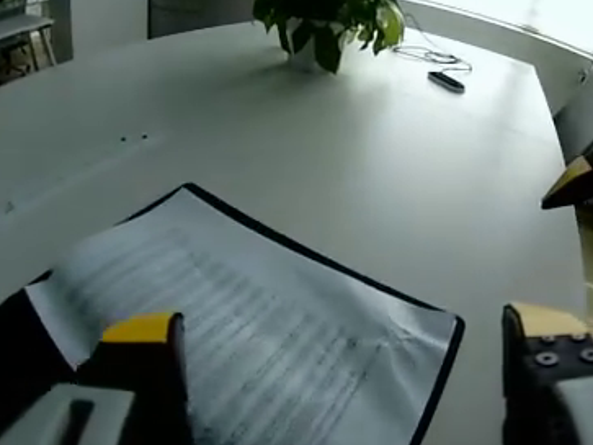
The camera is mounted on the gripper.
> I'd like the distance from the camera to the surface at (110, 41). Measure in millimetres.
approx. 2239 millimetres
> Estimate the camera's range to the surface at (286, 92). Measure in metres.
approx. 0.625 metres
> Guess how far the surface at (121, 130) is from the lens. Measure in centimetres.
approx. 47.2 centimetres
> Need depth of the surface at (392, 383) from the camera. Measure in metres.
approx. 0.211 metres
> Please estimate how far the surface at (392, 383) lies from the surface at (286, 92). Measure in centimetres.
approx. 55.4 centimetres
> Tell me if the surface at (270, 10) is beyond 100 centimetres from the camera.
no
